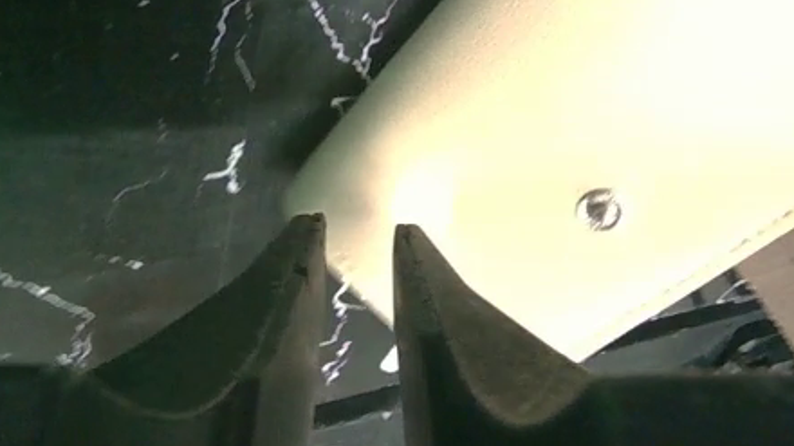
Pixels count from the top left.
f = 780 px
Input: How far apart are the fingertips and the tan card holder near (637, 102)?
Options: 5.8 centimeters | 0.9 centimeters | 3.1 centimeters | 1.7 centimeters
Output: 5.8 centimeters
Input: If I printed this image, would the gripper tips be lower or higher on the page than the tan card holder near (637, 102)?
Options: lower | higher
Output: lower
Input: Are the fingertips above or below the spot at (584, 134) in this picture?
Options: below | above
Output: below
